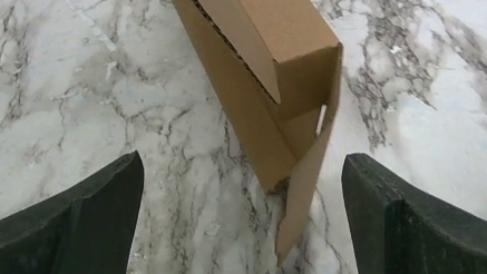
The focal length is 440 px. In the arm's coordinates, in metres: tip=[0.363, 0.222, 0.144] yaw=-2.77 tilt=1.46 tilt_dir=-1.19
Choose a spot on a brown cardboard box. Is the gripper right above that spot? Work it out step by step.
Brown cardboard box: pixel (268, 50)
Where the gripper would land: (257, 261)
Gap right in the picture ≈ 0.010 m
Gap up in the picture ≈ 0.048 m
Picture right, in the arm's axes = (cos(yaw), sin(yaw)) = (cos(-2.77), sin(-2.77)) = (-0.932, -0.363)
Picture up, in the arm's axes = (-sin(yaw), cos(yaw)) = (0.363, -0.932)
Move = gap right × picture right + gap up × picture up = 0.010 × (-0.932, -0.363) + 0.048 × (0.363, -0.932) = (0.008, -0.048) m
Goal = tip + move = (0.363, 0.222) + (0.008, -0.048) = (0.371, 0.174) m
Length of the move = √(0.008² + (-0.048)²) = 0.049 m
Lined up (within 0.02 m)? 0.049 ≥ 0.02, so no
